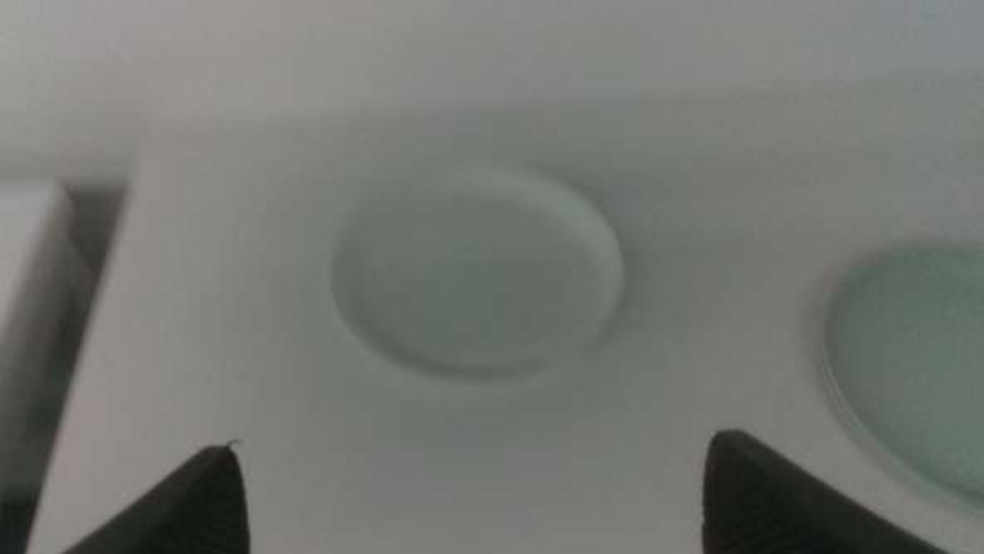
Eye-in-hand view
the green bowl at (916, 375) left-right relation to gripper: right
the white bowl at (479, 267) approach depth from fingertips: 361 millimetres
